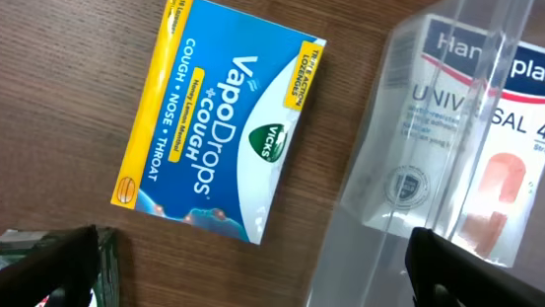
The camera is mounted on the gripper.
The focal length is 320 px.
Current distance from fingertips to the lozenge box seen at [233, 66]?
Answer:
About 0.088 meters straight-line.
left or right for the container seen at [410, 185]
Answer:
Hmm, right.
What's the depth of the container seen at [410, 185] in this frame?
Answer:
I'd estimate 0.153 meters.
